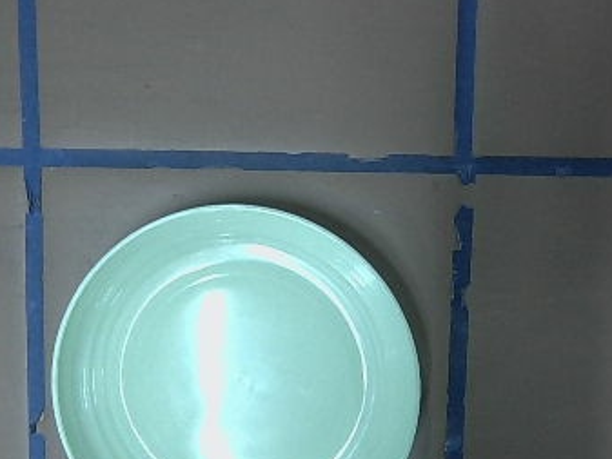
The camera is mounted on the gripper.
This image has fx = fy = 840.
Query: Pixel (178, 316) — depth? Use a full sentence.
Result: The camera sees pixel (178, 316) at a depth of 48.0cm.
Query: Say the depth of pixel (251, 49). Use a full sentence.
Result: Judging by eye, pixel (251, 49) is 47.2cm from the camera.
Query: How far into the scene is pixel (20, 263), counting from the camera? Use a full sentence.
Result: From the viewpoint of this photo, pixel (20, 263) is 48.8cm away.
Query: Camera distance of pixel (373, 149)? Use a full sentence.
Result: The distance from the camera to pixel (373, 149) comes out to 47.0cm.
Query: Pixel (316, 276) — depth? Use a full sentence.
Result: The estimated depth of pixel (316, 276) from the camera is 47.2cm.
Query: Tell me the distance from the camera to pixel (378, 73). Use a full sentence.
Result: The camera sees pixel (378, 73) at a depth of 46.7cm.
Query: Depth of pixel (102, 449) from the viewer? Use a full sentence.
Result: From where the picture was taken, pixel (102, 449) is about 48.0cm away.
